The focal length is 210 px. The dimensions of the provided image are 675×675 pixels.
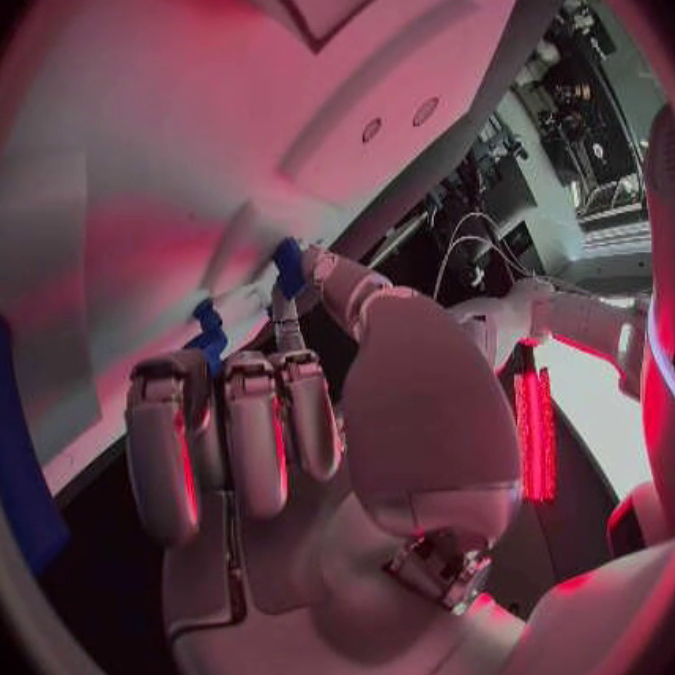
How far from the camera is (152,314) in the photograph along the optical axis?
0.080 metres

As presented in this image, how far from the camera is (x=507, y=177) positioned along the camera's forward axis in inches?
38.28

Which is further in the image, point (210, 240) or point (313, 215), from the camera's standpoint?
point (313, 215)

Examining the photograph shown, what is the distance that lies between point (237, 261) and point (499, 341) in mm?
340

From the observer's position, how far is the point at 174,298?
8.8 centimetres

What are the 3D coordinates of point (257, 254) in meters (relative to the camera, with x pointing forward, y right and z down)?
(0.117, -0.047, -0.039)

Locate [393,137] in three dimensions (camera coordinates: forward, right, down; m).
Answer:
(0.108, 0.035, -0.101)

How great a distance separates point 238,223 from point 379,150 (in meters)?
0.093

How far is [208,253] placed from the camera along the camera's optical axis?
87mm

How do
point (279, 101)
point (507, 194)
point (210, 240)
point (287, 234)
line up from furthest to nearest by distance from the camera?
point (507, 194), point (287, 234), point (210, 240), point (279, 101)

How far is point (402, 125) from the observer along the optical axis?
10.1cm

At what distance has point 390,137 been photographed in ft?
0.350

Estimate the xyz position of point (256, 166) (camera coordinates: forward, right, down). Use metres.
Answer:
(0.068, -0.032, -0.052)

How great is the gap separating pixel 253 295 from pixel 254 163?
123 millimetres

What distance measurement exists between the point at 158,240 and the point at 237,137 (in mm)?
39

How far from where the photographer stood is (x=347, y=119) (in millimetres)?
70

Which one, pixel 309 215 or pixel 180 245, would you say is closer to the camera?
pixel 180 245

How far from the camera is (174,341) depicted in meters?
0.119

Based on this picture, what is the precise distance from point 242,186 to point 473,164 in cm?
69.0

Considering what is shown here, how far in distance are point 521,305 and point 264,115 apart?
1.439ft

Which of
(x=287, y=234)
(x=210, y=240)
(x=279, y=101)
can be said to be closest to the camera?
(x=279, y=101)

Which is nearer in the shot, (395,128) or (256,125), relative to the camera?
(256,125)

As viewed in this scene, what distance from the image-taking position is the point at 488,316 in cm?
26.3
